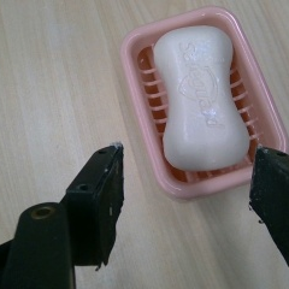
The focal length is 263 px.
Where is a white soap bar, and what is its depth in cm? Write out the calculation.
Position in the image: (199, 101)
Edges: (192, 27), (210, 169)
Span in pixels = sqrt((210 - 192)^2 + (169 - 27)^2) = 143 px
Real span: about 8.8 cm
Distance from the camera = focal length * real span / span in pixels = 263 * 8.8 / 143 = 16.2 cm
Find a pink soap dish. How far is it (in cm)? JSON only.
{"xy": [270, 128], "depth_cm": 16.2}
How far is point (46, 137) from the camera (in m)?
0.202
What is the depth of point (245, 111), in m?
0.180
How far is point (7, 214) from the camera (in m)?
0.192
